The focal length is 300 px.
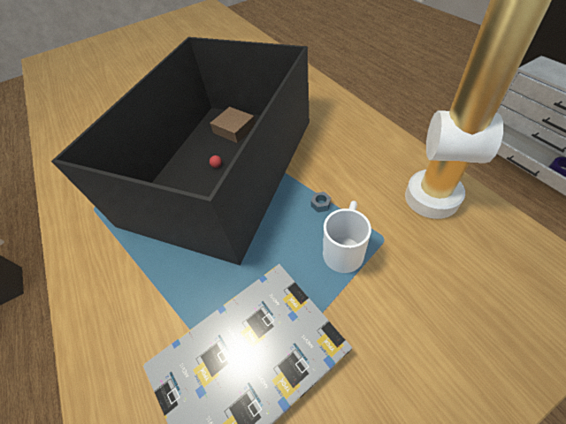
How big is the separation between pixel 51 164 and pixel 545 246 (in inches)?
38.34

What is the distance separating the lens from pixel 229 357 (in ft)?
1.281

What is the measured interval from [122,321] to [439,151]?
0.520m

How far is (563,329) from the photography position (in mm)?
394

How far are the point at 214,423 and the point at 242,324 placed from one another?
0.374 feet

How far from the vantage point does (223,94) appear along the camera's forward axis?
2.326 feet

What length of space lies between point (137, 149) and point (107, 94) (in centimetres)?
42.5

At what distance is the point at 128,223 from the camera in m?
0.521

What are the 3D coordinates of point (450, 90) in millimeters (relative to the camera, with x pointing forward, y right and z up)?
(2036, 1134, 823)

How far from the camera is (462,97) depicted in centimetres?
37.1

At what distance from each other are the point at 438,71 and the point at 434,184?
2.161 meters

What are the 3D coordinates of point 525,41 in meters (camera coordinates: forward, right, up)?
(0.310, 0.250, 0.175)

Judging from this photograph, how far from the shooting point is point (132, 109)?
0.530 metres

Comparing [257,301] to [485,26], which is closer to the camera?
[485,26]

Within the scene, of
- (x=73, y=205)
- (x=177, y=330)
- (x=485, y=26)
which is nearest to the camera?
(x=485, y=26)

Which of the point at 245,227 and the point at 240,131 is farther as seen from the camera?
the point at 240,131

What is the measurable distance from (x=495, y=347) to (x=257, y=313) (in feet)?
1.029

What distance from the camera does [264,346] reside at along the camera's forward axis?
39.4cm

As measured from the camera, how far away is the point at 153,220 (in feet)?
1.532

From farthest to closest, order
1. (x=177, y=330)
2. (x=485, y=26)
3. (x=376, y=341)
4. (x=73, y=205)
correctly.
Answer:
(x=73, y=205) → (x=177, y=330) → (x=376, y=341) → (x=485, y=26)

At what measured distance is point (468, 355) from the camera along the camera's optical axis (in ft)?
1.268

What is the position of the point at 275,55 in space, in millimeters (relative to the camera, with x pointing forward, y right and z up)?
(587, -15, 306)

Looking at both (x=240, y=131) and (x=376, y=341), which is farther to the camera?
(x=240, y=131)
